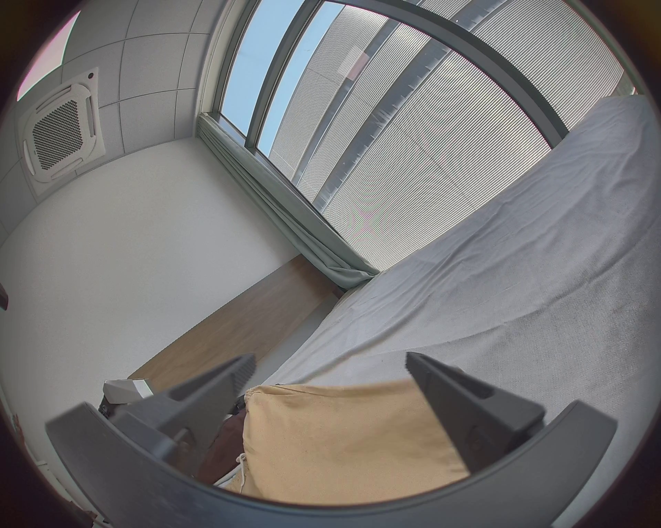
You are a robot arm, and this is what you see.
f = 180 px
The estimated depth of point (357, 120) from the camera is 83.9 centimeters.
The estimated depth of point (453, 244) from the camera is 55.7 centimeters.
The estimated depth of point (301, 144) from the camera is 110.8 centimeters.
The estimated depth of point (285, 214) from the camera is 128.0 centimeters.
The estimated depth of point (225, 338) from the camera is 87.2 centimeters.
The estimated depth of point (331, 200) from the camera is 118.3 centimeters.
